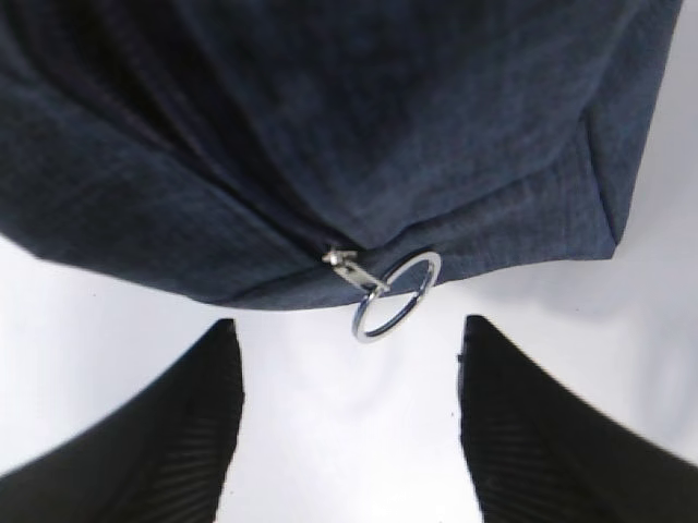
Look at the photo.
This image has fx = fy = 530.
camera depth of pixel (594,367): 17.3 centimetres.
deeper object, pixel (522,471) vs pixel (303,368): Pixel (303,368).
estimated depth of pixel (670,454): 7.0 centimetres.
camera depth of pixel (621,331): 17.1 centimetres.
